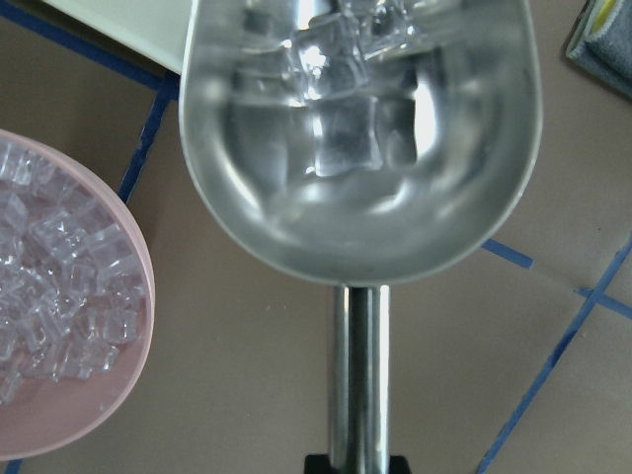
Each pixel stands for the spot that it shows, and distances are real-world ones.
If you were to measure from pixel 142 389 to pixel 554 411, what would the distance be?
376 mm

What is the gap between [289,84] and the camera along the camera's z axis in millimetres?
143

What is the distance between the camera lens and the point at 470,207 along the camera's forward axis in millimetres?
138

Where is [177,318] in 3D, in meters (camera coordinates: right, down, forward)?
(-0.112, 0.067, 0.367)

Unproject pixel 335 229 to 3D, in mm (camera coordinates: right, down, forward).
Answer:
(5, -2, 136)

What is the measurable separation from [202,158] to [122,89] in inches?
8.66

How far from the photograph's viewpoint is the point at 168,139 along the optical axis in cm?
32.8

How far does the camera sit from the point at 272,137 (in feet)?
0.466

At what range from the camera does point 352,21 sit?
0.140 m

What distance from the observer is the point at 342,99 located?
0.463ft

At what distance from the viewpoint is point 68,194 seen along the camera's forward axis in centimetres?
25.8

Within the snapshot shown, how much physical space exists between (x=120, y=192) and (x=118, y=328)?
100 mm

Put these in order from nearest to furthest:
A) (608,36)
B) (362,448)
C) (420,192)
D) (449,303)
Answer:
(362,448), (420,192), (608,36), (449,303)

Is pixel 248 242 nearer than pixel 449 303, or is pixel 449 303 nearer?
pixel 248 242

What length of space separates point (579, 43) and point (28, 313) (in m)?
0.427

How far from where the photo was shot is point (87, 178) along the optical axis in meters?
0.241

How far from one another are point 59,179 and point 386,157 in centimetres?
19.5

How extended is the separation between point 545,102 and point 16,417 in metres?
0.439

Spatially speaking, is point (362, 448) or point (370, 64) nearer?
point (362, 448)

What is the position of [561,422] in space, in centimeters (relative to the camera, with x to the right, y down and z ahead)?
(23.5, 18.0, 43.8)

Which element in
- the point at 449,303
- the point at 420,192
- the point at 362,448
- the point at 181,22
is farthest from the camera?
the point at 449,303

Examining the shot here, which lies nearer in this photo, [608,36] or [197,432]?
[608,36]

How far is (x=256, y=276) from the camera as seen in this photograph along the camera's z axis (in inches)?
14.33
